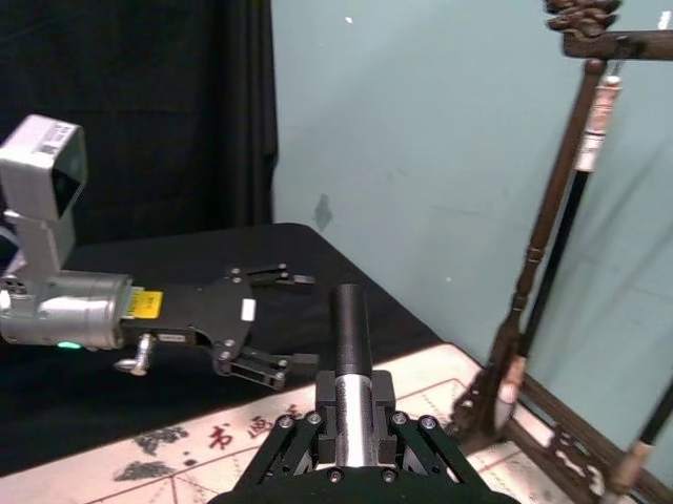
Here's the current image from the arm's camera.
Which lies at the greater depth: point (528, 376) or the marker at (350, 336)?

point (528, 376)

If I drew a straight line from point (542, 24) to the marker at (350, 336), how long would it be? In millimetres, please.

364 mm

What is the depth value of point (542, 24)? In millimetres, please.

371 mm

